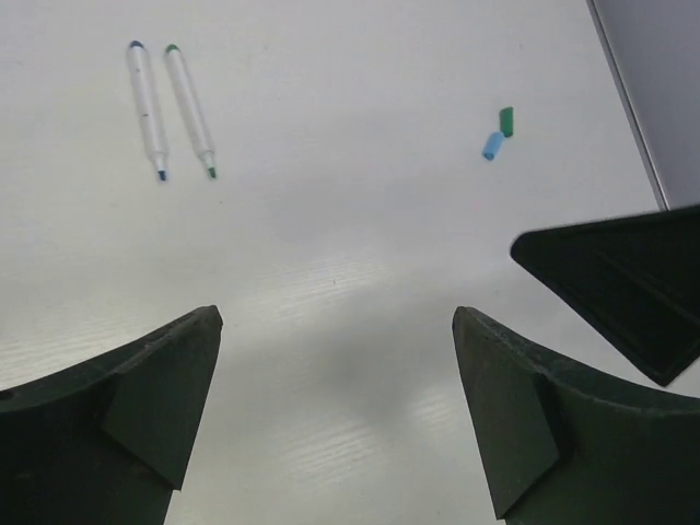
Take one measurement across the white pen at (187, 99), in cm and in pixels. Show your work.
Physical size ≈ 11.2 cm
Opposite edges: (169, 45), (213, 177)
Apparent size = sqrt((213 - 169)^2 + (177 - 45)^2) = 139 px
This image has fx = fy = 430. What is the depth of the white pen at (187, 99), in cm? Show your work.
Depth = focal length * physical size / apparent size = 430 * 11.2 / 139 = 34.6 cm
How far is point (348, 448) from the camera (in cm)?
33.4
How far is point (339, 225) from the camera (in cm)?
36.6
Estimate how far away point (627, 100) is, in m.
0.56
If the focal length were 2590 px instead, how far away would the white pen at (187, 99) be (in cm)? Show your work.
Depth = focal length * physical size / apparent size = 2590 * 11.2 / 139 = 208.7 cm
